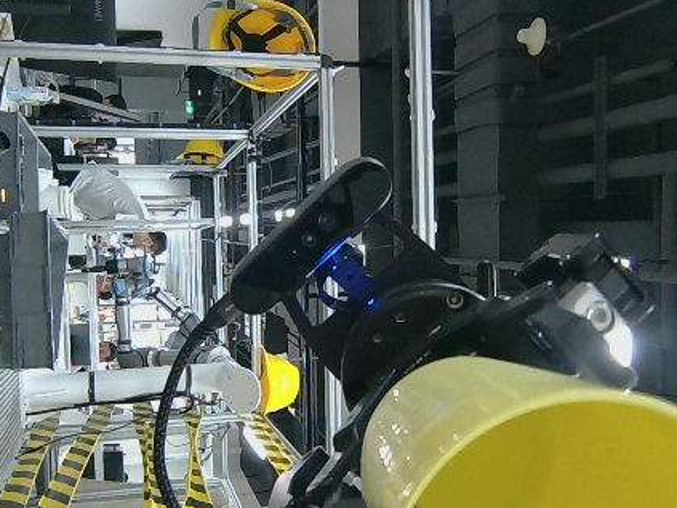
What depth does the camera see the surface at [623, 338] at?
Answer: 8.3 in
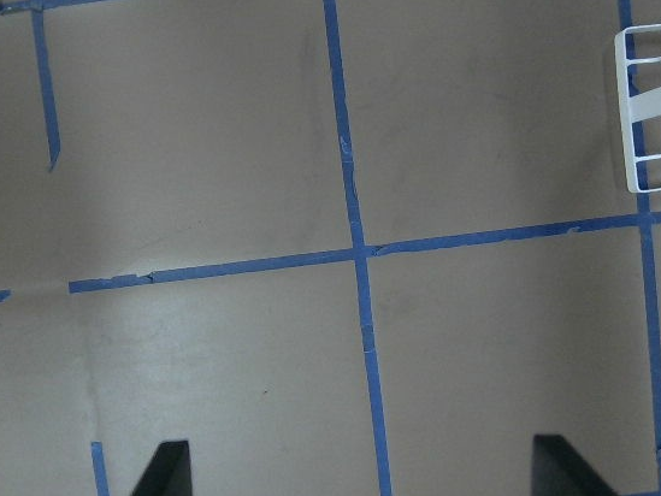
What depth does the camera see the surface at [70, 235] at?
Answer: 18.6 in
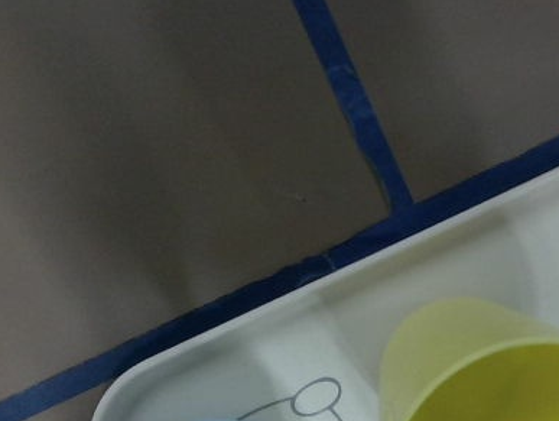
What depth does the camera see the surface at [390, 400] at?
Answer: 7.8 in
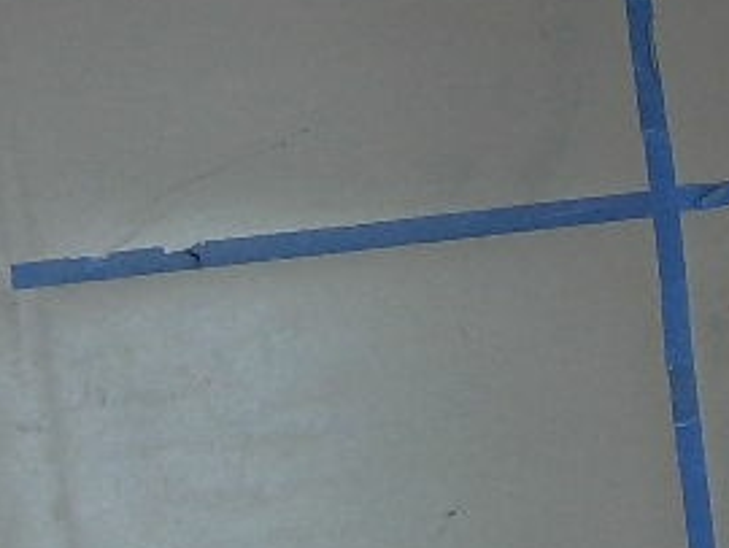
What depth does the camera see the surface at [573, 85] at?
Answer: 18.1 in
